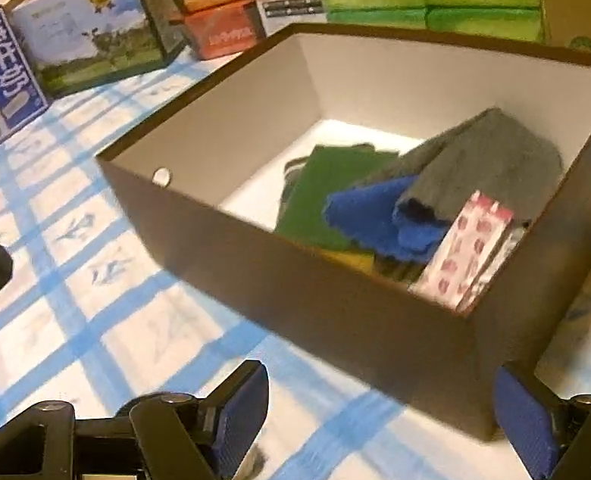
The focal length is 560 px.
Taking 0.3 metres as the threshold, is the spot at pixel (286, 182) beyond it from the camera?

yes

Taking 0.4 metres as the threshold, is the spot at pixel (466, 339) beyond it from the camera?

no

Taking 0.17 metres as the threshold, is the spot at pixel (560, 364) beyond it from the camera?

yes

